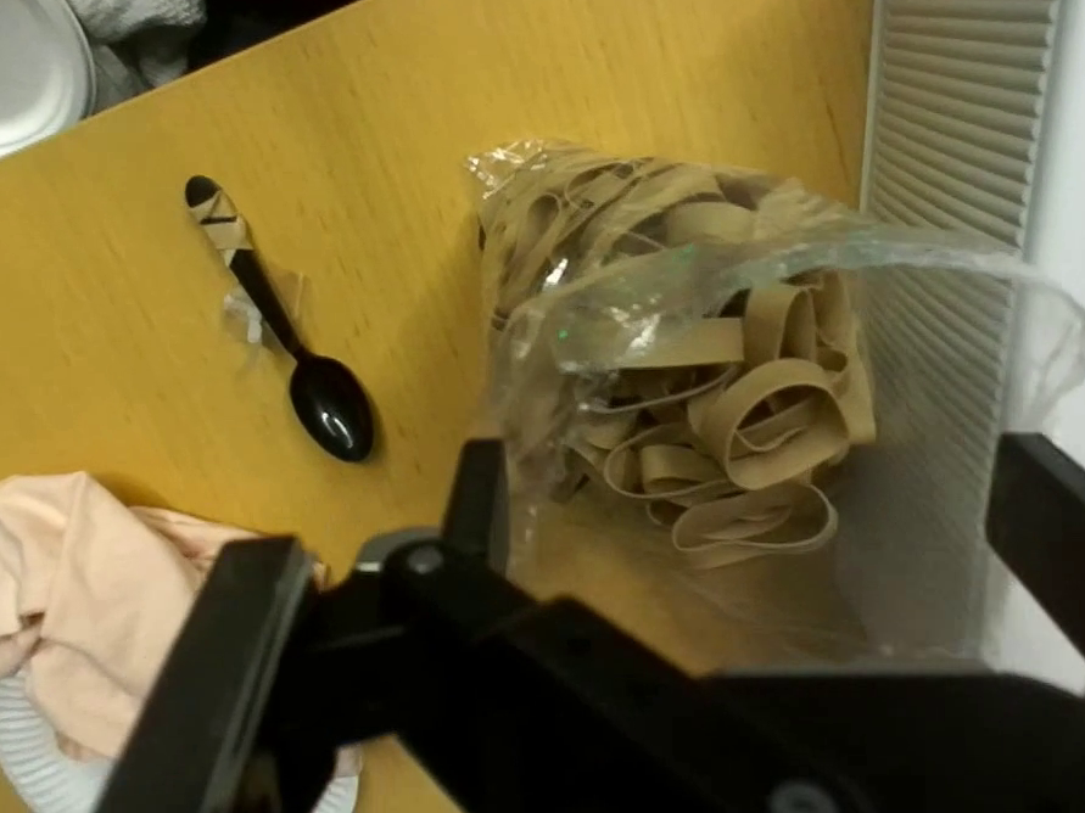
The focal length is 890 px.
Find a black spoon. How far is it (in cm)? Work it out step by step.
Position in the image: (331, 404)
Edges: (194, 177), (363, 459)
Size in pixels = √((363 − 194)² + (459 − 177)²) = 329 px
Real size ≈ 15.7 cm
Depth = focal length × real size ÷ size in pixels = 890 × 15.7 ÷ 329 = 42.5 cm
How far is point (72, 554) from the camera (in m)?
0.42
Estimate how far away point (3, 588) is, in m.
0.44
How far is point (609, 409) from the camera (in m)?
0.28
